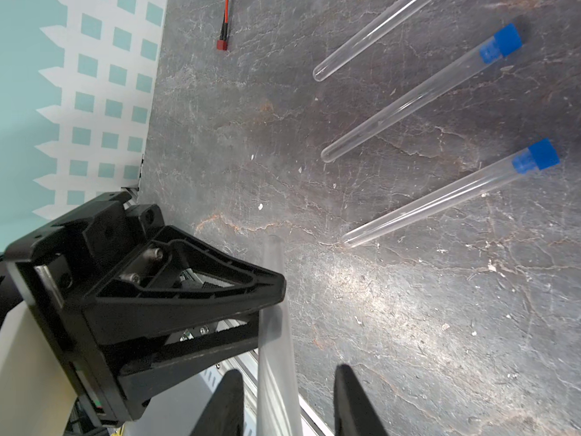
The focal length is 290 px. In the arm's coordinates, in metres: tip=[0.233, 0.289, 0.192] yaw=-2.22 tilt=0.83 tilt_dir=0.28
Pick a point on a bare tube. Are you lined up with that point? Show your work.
Bare tube: at (359, 44)
Where the gripper would land, going straight down: (439, 294)
Gap right in the image ≈ -0.067 m
Gap up in the image ≈ 0.205 m
Image right, in the arm's axes = (cos(yaw), sin(yaw)) = (cos(-2.22), sin(-2.22)) = (-0.605, -0.797)
Image up, in the arm's axes = (-sin(yaw), cos(yaw)) = (0.797, -0.605)
Move = gap right · image right + gap up · image up = -0.067 · (-0.605, -0.797) + 0.205 · (0.797, -0.605) = (0.204, -0.071) m
Target = tip + move = (0.233, 0.289) + (0.204, -0.071) = (0.437, 0.218) m
Length of the move = √(0.204² + (-0.071)²) = 0.216 m
Lined up (within 0.02 m)? 0.216 ≥ 0.02, so no
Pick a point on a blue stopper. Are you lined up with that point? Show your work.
Blue stopper: at (508, 40)
Where the gripper would land, going straight down: (439, 294)
Gap right in the image ≈ 0.044 m
Gap up in the image ≈ 0.162 m
Image right, in the arm's axes = (cos(yaw), sin(yaw)) = (cos(-2.22), sin(-2.22)) = (-0.605, -0.797)
Image up, in the arm's axes = (-sin(yaw), cos(yaw)) = (0.797, -0.605)
Move = gap right · image right + gap up · image up = 0.044 · (-0.605, -0.797) + 0.162 · (0.797, -0.605) = (0.102, -0.133) m
Target = tip + move = (0.233, 0.289) + (0.102, -0.133) = (0.335, 0.156) m
Length of the move = √(0.102² + (-0.133)²) = 0.168 m
Lined up (within 0.02 m)? 0.168 ≥ 0.02, so no
